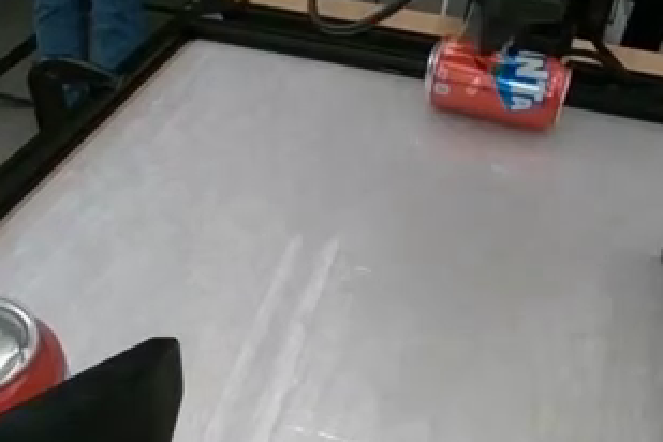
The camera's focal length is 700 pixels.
Looking through the camera, the red can located at (x=505, y=89) is about 60 cm away.
The estimated width of the red can located at (x=505, y=89) is 6 cm.
The physical length of the red can located at (x=505, y=89) comes to roughly 12 cm.
